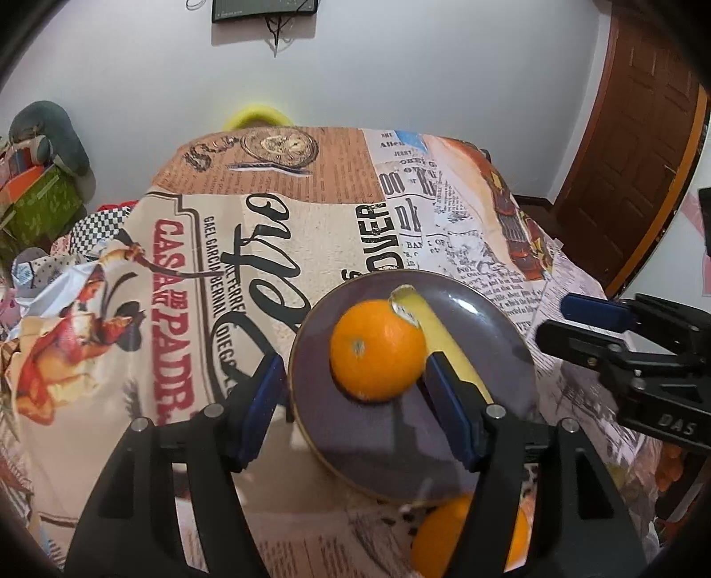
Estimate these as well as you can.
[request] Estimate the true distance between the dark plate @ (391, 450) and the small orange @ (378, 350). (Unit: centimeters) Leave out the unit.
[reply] 7.1
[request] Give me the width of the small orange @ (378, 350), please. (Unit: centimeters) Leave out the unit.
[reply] 6.2
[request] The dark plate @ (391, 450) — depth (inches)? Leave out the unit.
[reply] 6.1
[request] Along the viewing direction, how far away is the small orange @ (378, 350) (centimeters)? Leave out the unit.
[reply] 16.0
